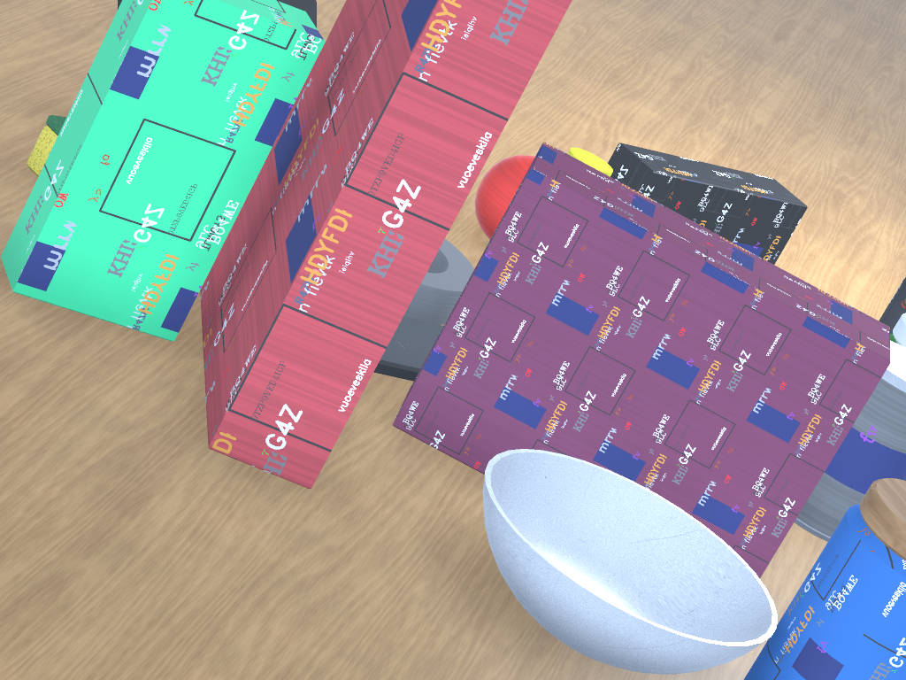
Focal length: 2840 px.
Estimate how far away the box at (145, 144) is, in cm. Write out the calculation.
Actual size ≈ 9.9 cm
Edge pixels: (71, 109), (248, 194)
Size in the image = √((248 − 71)² + (194 − 109)²) = 196 px
Distance = focal length × actual size ÷ size in the image = 2840 × 9.9 ÷ 196 = 143.4 cm
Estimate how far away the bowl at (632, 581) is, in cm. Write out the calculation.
Actual size ≈ 14.8 cm
Edge pixels: (483, 492), (748, 651)
Size in the image = √((748 − 483)² + (651 − 492)²) = 309 px
Distance = focal length × actual size ÷ size in the image = 2840 × 14.8 ÷ 309 = 136.0 cm
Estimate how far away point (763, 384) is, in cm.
148.9
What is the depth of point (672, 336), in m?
1.488
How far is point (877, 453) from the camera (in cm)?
166.3
